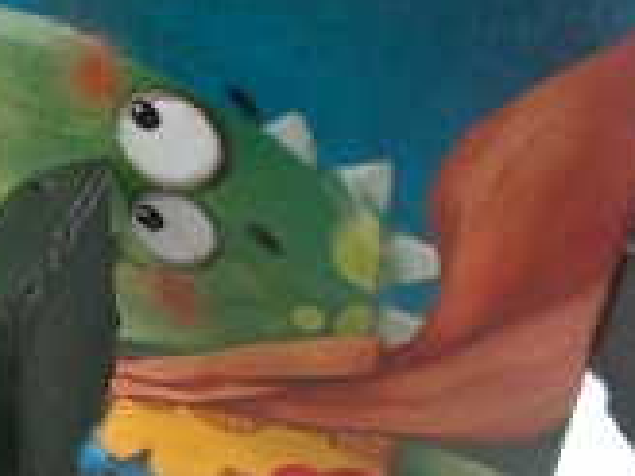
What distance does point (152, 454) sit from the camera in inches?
4.90

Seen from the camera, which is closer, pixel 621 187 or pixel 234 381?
pixel 621 187

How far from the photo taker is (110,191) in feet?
0.298

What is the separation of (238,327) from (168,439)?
30 mm

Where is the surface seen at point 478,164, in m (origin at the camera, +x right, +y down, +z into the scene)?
(0.015, -0.007, 0.079)

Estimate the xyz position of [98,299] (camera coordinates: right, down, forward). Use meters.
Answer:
(-0.023, 0.006, 0.086)

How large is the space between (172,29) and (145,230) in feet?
0.080

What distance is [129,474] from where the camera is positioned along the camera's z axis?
13.1 cm

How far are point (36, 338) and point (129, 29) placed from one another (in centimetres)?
3.1

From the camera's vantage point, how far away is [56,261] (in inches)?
2.88

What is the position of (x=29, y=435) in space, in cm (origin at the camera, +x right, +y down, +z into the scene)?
(-2.4, 1.6, 6.9)

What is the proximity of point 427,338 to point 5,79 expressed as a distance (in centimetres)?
5.3

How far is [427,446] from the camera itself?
0.102 meters

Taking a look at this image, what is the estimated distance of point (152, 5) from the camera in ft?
0.255

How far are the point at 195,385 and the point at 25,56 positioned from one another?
4.6cm

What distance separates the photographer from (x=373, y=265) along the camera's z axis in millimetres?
88

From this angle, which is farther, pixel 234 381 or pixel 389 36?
pixel 234 381

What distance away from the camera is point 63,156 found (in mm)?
90

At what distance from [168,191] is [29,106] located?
17 mm

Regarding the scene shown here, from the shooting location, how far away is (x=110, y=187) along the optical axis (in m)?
0.091
